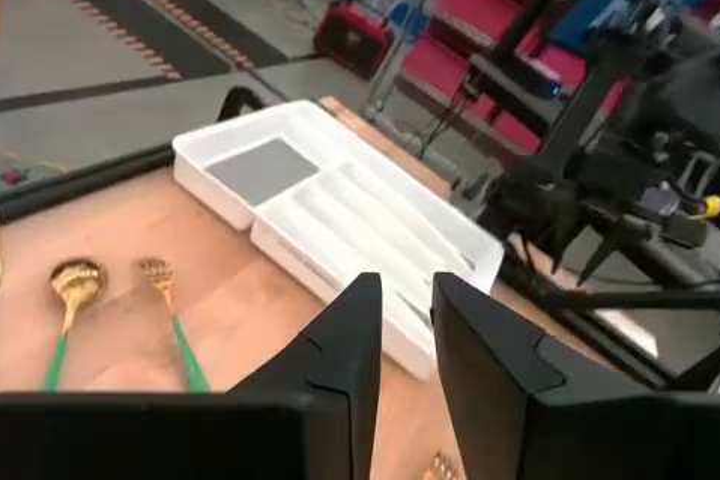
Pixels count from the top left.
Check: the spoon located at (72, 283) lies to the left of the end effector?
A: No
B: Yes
B
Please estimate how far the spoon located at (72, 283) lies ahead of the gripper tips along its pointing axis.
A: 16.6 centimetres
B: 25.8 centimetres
B
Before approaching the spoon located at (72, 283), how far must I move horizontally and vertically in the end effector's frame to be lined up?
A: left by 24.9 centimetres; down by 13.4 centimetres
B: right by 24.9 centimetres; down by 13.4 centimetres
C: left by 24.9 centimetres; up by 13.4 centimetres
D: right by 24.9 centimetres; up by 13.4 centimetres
A
